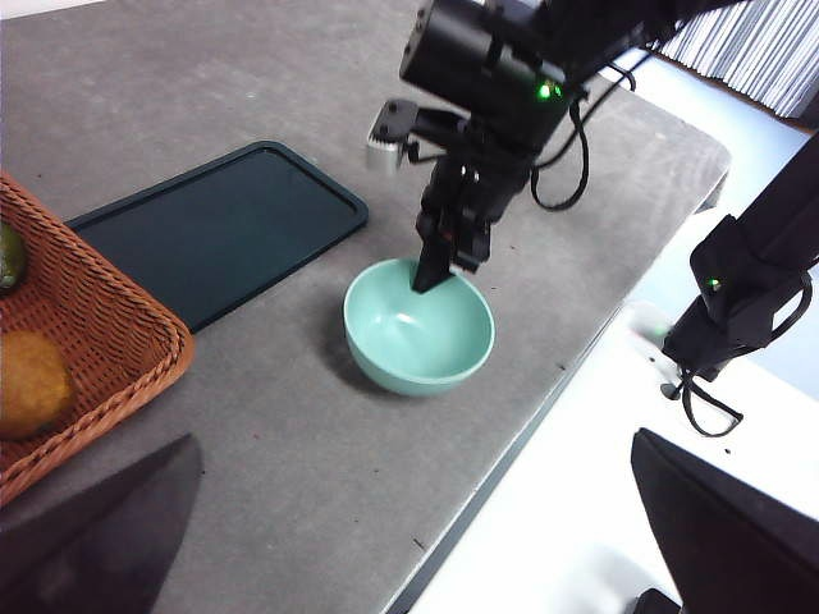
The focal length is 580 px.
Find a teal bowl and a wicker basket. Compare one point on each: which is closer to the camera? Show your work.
Teal bowl: at (419, 324), depth ≈ 50.1 cm
Wicker basket: at (90, 326), depth ≈ 43.6 cm
Comparison: 43.6 < 50.1
Closer to the camera: wicker basket
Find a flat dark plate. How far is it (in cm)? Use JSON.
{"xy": [219, 224], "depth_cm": 55.8}
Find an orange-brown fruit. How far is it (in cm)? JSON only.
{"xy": [28, 381], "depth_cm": 36.2}
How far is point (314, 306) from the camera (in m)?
0.522
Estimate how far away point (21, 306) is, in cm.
44.4
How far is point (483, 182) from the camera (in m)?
0.431
